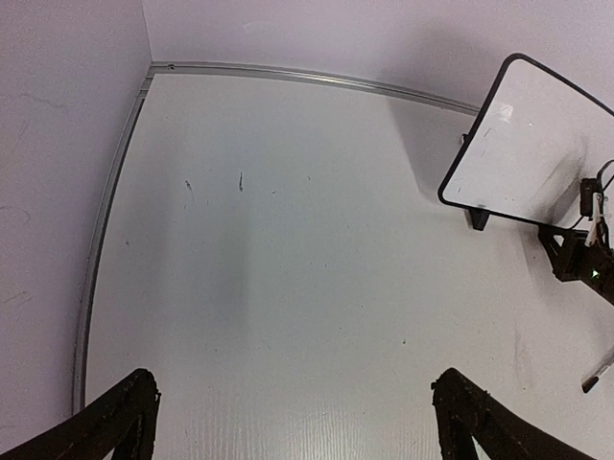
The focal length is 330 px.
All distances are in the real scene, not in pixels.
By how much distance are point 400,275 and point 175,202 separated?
0.28 m

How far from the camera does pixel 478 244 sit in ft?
1.32

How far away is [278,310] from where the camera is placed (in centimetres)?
32.9

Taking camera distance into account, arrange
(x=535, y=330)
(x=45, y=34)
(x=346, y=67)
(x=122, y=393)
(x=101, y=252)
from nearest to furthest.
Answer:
1. (x=122, y=393)
2. (x=45, y=34)
3. (x=101, y=252)
4. (x=535, y=330)
5. (x=346, y=67)

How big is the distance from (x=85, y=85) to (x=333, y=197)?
0.32 m

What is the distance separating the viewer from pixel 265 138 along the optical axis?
0.41m

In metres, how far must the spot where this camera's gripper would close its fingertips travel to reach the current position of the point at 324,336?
0.24

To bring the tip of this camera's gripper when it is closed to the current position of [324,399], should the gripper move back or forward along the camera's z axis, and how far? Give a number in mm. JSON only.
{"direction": "forward", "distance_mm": 204}

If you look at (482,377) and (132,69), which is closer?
(482,377)

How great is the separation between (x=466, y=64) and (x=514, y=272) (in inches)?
13.87

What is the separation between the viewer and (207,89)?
436 millimetres

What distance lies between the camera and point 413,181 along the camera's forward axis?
16.72 inches

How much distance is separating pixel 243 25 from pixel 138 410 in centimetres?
49.0

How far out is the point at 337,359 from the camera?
1.038ft

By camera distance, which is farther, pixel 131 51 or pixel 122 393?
pixel 131 51

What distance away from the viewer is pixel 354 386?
0.31 m

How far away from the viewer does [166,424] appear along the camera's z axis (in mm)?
262

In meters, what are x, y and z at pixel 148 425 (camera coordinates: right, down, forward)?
(-0.048, 0.064, 0.083)

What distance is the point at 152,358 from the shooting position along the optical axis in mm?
287

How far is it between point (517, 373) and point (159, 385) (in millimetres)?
433

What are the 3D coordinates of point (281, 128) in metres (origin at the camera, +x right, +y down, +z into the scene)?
(-0.023, -0.128, 0.424)

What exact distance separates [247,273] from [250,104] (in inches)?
9.44

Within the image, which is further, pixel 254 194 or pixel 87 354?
pixel 254 194

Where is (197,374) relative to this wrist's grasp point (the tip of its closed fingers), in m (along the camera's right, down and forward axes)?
(-0.101, 0.096, 0.195)

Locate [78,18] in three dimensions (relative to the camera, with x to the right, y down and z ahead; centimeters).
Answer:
(-21.8, -20.3, 22.6)

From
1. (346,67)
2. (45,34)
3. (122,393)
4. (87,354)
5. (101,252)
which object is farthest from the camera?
(346,67)

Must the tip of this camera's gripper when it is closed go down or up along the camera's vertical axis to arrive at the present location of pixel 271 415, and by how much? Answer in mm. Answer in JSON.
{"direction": "down", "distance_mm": 137}
